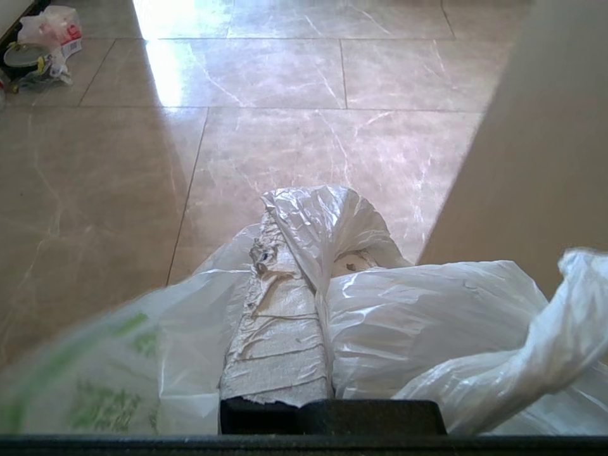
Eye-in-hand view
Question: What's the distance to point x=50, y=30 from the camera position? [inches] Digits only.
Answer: 50.9

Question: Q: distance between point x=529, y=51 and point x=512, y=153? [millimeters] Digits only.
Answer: 50

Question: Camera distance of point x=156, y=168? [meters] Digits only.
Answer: 1.033

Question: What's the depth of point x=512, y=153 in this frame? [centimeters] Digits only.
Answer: 22.1

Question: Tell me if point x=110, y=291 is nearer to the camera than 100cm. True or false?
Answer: True

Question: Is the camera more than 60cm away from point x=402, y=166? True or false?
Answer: True

